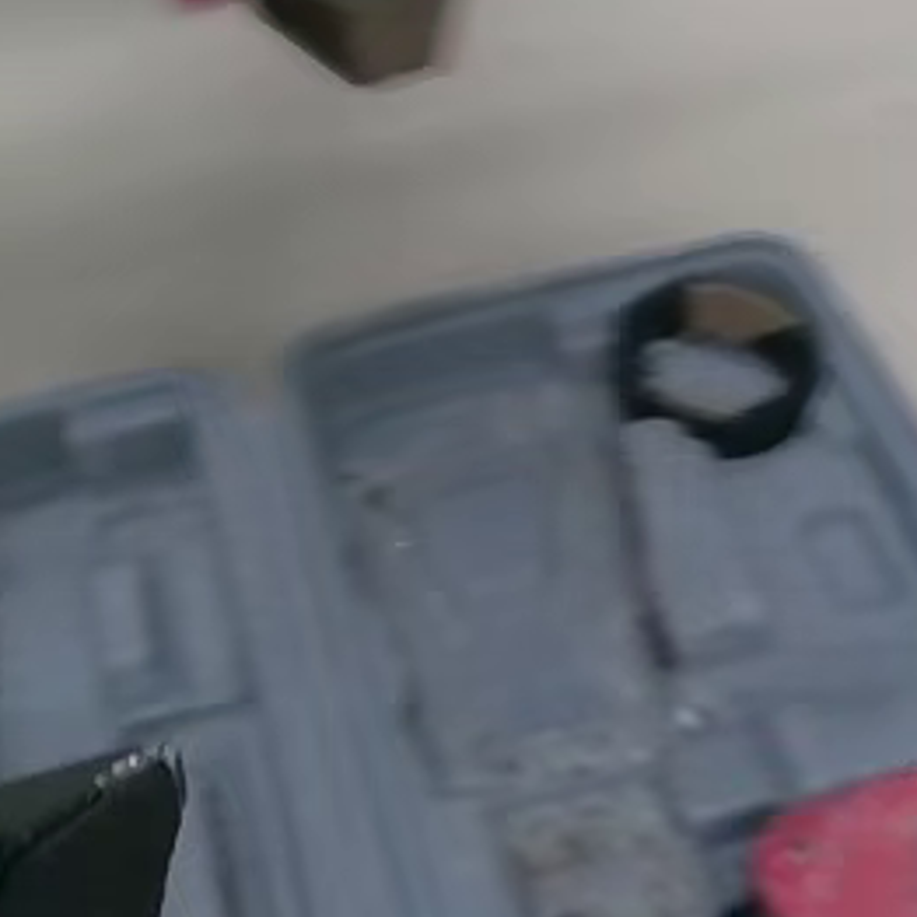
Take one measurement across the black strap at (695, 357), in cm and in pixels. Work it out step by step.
Actual size ≈ 4.3 cm
Endpoints: (620, 327), (805, 402)
Apparent size = √((805 − 620)² + (402 − 327)²) = 200 px
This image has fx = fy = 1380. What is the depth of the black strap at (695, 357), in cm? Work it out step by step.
Depth = focal length × actual size ÷ apparent size = 1380 × 4.3 ÷ 200 = 29.7 cm
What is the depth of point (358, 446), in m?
0.292
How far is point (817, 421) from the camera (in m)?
0.283
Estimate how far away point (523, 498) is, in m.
0.280
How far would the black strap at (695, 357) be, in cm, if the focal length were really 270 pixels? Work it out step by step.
Depth = focal length × actual size ÷ apparent size = 270 × 4.3 ÷ 200 = 5.8 cm
